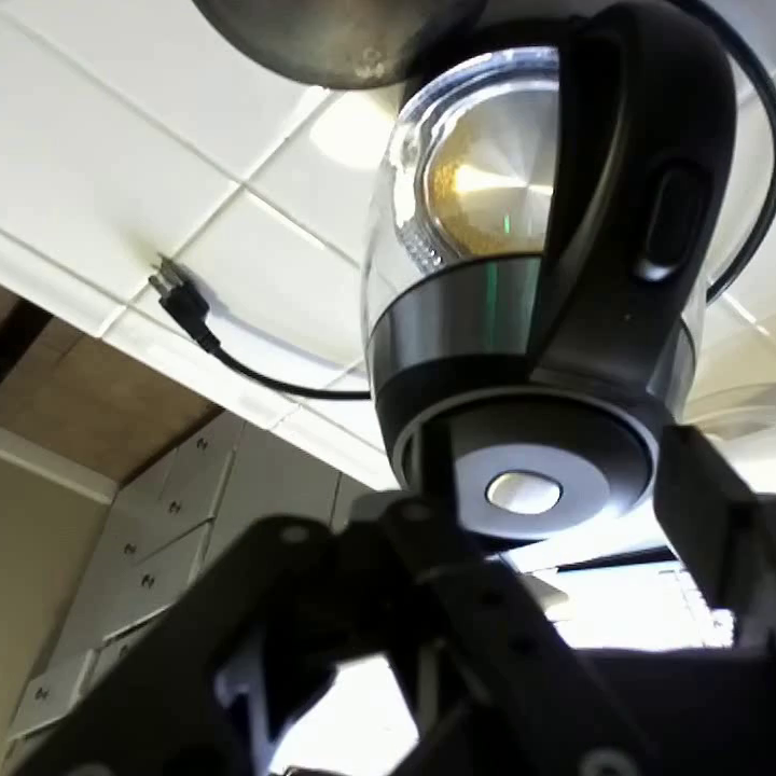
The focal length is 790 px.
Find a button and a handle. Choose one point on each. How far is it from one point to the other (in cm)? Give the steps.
Button: at (524, 494), depth ≈ 29.8 cm
Handle: at (645, 161), depth ≈ 24.4 cm
Gap across the image ≈ 11.4 cm
Depth gap = 29.8 - 24.4 = 5.4 cm
Total distance = √(gap across the image² + depth gap²) = √(11.4² + 5.4²) = 12.6 cm
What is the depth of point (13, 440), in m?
2.49
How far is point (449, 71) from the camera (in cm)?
37.9
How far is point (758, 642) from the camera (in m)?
0.11
